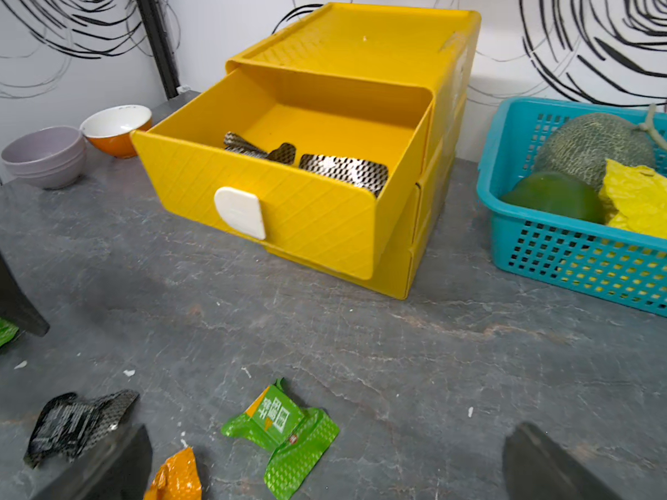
Centering the tool tip on the basket at pixel (605, 260) calls for a sideways translation of 26.5 cm right.
The along-axis distance from the fingertips to the drawer at pixel (327, 223) works out to 14.0 cm.
The left/right displacement of the drawer at pixel (327, 223) relative to the tool tip is 0.1 cm left.
From the viewpoint of this photo, the green foil packet at pixel (294, 431) is 30.2 cm away.
The fingertips would come level with the basket at pixel (605, 260) after a forward move of 24.6 cm.
